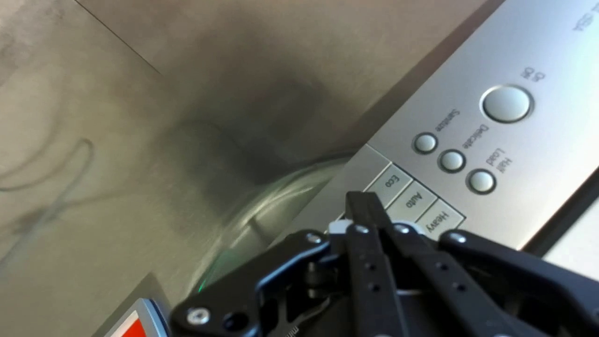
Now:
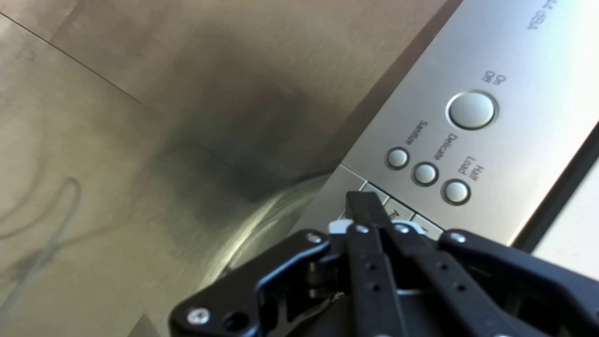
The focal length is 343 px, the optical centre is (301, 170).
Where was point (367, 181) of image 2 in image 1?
[391, 163]
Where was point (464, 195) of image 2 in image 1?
[489, 186]
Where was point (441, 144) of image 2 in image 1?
[471, 134]
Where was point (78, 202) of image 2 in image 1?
[88, 165]
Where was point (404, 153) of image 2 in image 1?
[433, 139]
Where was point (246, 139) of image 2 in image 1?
[261, 123]
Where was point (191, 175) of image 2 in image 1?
[201, 152]
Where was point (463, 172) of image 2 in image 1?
[491, 163]
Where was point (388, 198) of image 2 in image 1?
[412, 181]
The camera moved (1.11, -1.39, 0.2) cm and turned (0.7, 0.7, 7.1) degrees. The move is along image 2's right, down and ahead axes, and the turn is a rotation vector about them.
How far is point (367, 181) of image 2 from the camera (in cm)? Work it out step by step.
Same point in image 1: (391, 163)
Lens distortion: small
Corrected for the turn = (391, 163) rotated by (-0.7, -0.7, -7.1) degrees = (385, 156)
Shift in y = 156 − 181 = -25 px
Pixels from centre = 156 − 170 = -14 px
Depth = (focal length × move down − pixels from centre × move ahead) / shift = (343 × (-1.39) − (-14) × 0.2) / (-25) = (-476.77 − (-2.8)) / (-25) = -473.97 / (-25) = 19.0 cm
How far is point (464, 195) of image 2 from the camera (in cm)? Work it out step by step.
Same point in image 1: (489, 186)
Lens distortion: small
Corrected for the turn = (489, 186) rotated by (-0.7, -0.7, -7.1) degrees = (484, 167)
Shift in y = 167 − 195 = -28 px
Pixels from centre = 167 − 170 = -3 px
Depth = (focal length × move down − pixels from centre × move ahead) / shift = (343 × (-1.39) − (-3) × 0.2) / (-28) = (-476.77 − (-0.6)) / (-28) = -476.17 / (-28) = 17.0 cm
